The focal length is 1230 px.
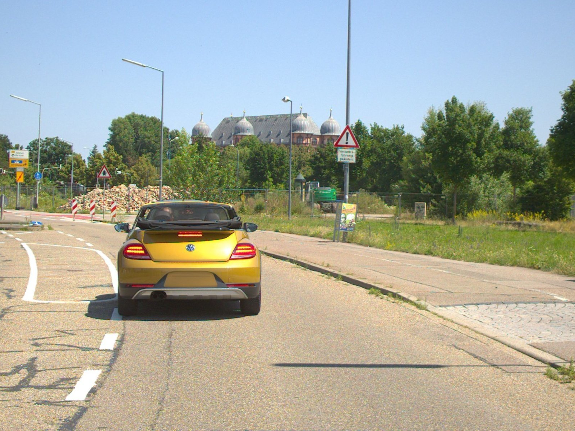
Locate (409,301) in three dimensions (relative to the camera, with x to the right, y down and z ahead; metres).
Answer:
(1.75, 1.23, 17.71)

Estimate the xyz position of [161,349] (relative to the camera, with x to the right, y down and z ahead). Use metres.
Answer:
(-1.26, 1.34, 12.34)

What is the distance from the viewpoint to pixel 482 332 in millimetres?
14192

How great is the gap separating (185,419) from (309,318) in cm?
702

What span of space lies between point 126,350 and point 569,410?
4.91 metres

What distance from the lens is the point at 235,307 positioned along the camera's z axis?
14.7 metres

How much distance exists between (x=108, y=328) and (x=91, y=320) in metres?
0.96

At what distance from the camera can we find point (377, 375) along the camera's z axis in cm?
1070

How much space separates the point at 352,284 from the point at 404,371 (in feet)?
32.7

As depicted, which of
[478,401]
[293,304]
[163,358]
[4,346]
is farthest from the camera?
[293,304]

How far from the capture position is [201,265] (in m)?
14.2

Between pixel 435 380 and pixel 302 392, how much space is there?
1.39 m

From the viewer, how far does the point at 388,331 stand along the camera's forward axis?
14227 millimetres

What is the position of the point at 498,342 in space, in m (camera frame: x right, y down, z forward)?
(2.26, 1.35, 13.26)

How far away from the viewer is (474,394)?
9.73 metres

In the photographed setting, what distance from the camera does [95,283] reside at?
843 inches

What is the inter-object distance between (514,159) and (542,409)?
227 feet

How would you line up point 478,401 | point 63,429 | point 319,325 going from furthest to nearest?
point 319,325
point 478,401
point 63,429

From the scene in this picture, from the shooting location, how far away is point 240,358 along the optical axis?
458 inches

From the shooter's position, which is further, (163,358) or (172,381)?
(163,358)

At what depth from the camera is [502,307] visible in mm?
16525

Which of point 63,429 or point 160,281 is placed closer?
point 63,429

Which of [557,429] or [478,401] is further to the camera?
[478,401]
